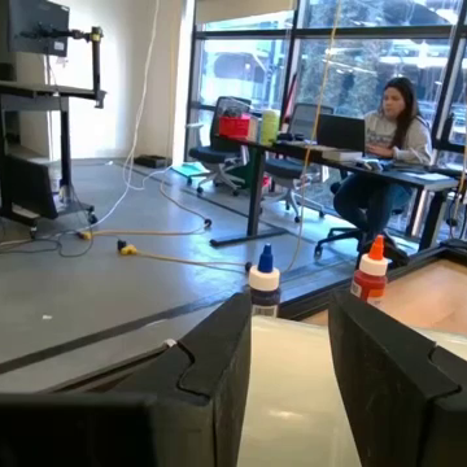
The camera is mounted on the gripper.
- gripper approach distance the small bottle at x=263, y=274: 25.0 cm
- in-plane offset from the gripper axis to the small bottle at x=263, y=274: 0.7 cm to the right and 10.5 cm down
